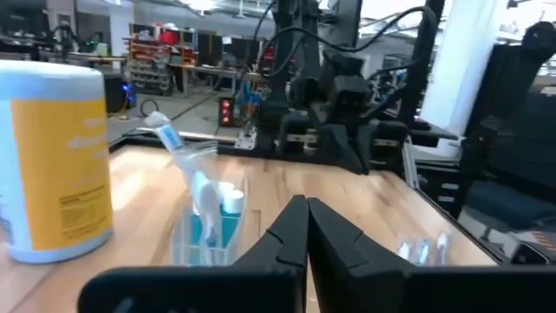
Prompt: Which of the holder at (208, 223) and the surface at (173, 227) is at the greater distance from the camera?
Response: the surface at (173, 227)

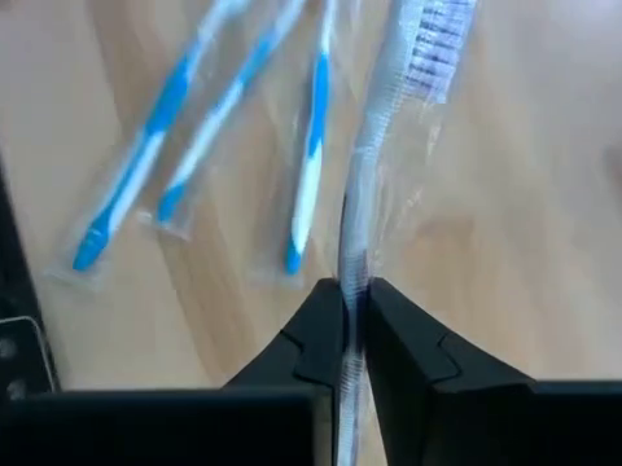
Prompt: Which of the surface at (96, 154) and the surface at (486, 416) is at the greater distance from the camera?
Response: the surface at (96, 154)

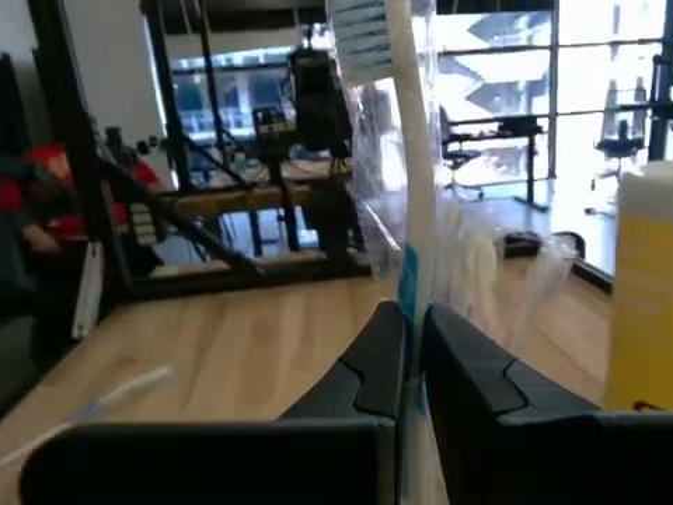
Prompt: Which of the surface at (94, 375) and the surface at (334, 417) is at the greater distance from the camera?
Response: the surface at (94, 375)

